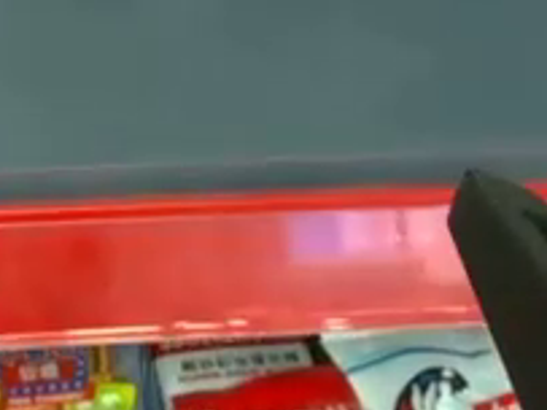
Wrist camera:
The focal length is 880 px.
Work out whether the surface at (x=265, y=354) or the surface at (x=421, y=109) is the more distant one. Reply in plain English. Of the surface at (x=265, y=354) and the surface at (x=421, y=109), the camera is farther from the surface at (x=265, y=354).
the depth at the surface at (x=171, y=319) (inches)? Reply in plain English. The range from the camera to the surface at (x=171, y=319) is 9.6 in.
Which object lies further away from the lens, the surface at (x=424, y=28) or the surface at (x=354, y=117)? Reply in plain English. Of the surface at (x=424, y=28) and the surface at (x=354, y=117), the more remote from the camera is the surface at (x=424, y=28).
Please report the distance between the lens and the surface at (x=55, y=257). Give it in inches. Reply in plain English. The surface at (x=55, y=257) lies at roughly 8.9 in from the camera.
The surface at (x=327, y=33) is how far from the camera (inches)? Reply in plain English. The estimated depth of the surface at (x=327, y=33) from the camera is 11.6 in.
